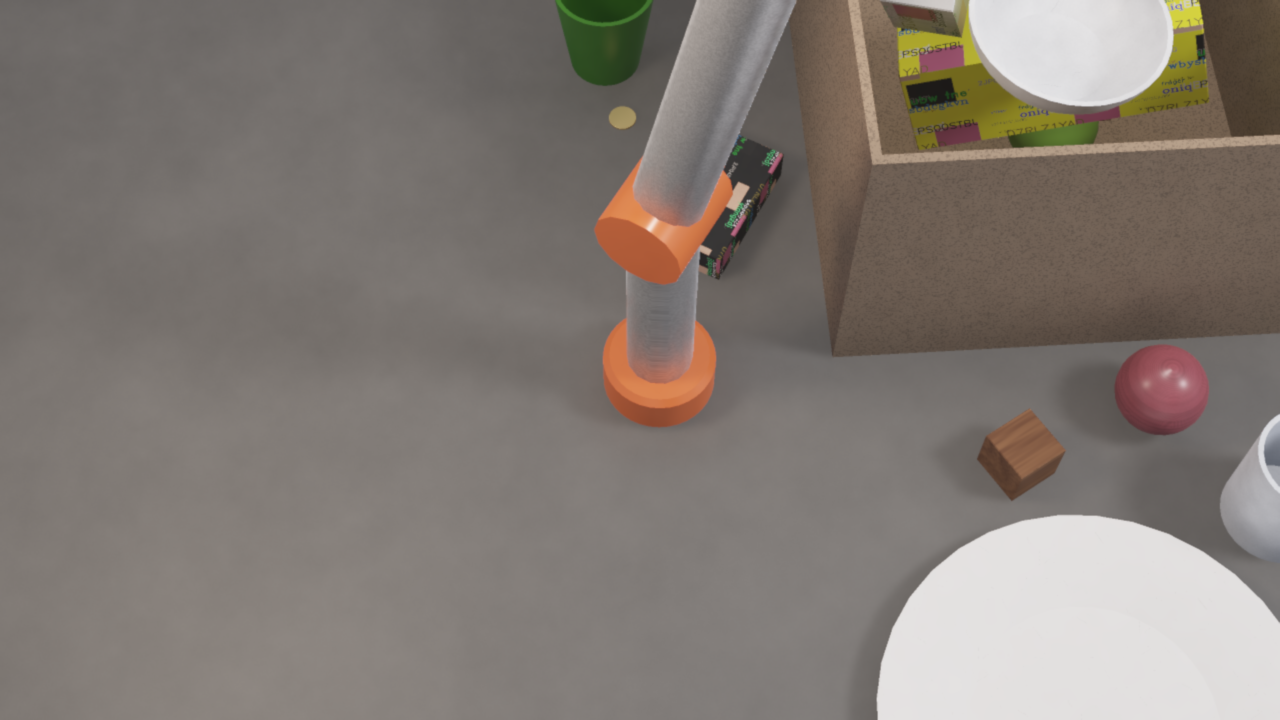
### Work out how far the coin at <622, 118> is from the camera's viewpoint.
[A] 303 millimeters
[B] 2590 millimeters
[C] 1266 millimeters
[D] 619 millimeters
C

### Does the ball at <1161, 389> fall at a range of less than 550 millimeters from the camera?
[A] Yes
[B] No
B

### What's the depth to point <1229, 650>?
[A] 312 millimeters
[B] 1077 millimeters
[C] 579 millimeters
B

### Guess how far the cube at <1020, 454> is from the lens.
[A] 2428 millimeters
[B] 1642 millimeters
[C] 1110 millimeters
C

